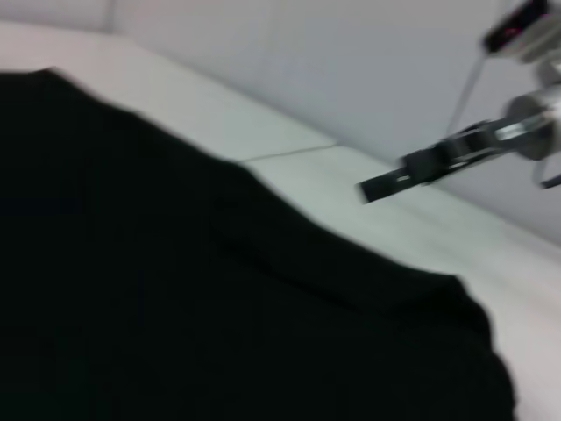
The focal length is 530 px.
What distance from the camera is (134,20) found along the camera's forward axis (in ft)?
3.810

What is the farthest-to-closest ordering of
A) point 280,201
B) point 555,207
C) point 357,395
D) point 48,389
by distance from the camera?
point 555,207 → point 280,201 → point 357,395 → point 48,389

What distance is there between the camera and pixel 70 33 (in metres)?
1.042

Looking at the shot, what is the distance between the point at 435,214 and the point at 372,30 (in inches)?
14.22

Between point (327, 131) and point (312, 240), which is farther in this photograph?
point (327, 131)

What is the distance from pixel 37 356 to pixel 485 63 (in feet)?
2.646

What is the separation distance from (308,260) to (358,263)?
2.13 inches

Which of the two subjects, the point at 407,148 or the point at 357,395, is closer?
the point at 357,395

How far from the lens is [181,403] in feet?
0.915

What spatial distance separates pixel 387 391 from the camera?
1.144ft

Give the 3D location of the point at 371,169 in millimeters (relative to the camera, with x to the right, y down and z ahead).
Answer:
(160, -73, 884)

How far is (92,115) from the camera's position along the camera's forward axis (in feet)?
2.144

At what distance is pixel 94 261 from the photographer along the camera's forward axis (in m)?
0.364

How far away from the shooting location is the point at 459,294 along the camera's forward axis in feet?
1.532

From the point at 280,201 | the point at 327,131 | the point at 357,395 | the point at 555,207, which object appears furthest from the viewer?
the point at 327,131

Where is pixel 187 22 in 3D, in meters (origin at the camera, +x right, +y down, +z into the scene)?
(-0.179, -0.392, 1.102)

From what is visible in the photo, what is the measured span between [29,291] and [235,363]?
0.417ft

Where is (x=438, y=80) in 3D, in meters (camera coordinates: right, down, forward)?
(0.274, -0.223, 0.899)

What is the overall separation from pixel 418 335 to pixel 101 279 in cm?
24.1

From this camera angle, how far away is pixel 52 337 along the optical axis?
28.7 centimetres

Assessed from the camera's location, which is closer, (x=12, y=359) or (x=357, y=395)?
(x=12, y=359)

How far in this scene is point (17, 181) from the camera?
455 mm

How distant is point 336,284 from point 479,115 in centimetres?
56.3
